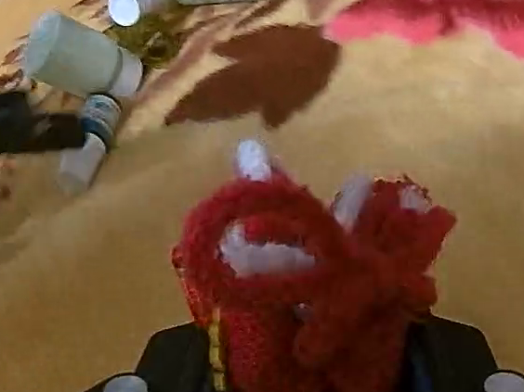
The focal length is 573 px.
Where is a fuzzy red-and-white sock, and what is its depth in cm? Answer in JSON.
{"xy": [314, 299], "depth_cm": 9.6}
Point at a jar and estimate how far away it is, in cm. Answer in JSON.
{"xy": [82, 55], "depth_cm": 30.8}
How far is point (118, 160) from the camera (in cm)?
29.9
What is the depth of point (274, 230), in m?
0.099
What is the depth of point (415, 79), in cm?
27.3
